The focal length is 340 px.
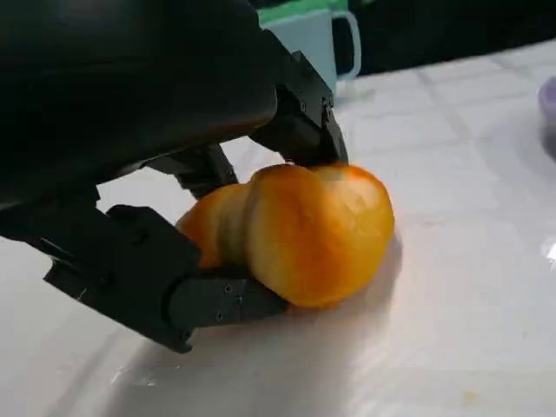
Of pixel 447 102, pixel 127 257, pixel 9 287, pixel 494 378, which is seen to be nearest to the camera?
pixel 127 257

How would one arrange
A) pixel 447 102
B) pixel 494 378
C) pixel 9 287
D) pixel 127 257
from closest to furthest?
pixel 127 257
pixel 494 378
pixel 9 287
pixel 447 102

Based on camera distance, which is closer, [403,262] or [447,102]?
[403,262]

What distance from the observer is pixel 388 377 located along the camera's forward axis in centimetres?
11.8

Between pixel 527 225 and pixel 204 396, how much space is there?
0.166m

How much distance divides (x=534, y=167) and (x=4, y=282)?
347mm

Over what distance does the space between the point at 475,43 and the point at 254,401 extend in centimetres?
75.8

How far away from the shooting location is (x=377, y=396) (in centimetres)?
11.3

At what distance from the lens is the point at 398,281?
0.504 feet

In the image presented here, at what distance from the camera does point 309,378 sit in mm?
124

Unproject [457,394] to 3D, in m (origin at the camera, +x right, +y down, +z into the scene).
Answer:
(0.056, 0.059, 0.108)

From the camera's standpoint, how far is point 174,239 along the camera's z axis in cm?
9.7

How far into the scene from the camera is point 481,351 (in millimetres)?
118

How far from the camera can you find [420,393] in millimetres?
111

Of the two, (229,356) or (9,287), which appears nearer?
(229,356)

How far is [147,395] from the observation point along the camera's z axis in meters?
0.131

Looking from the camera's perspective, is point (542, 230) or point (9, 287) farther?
point (9, 287)

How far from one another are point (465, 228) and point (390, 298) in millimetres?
61

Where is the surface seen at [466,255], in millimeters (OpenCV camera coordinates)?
(86, 21, 158)

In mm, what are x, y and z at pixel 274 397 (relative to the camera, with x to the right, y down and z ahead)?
(-3, 67, 120)

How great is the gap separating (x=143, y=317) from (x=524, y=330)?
0.420ft

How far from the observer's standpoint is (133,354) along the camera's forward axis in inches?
5.89

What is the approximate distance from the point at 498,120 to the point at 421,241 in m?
0.173
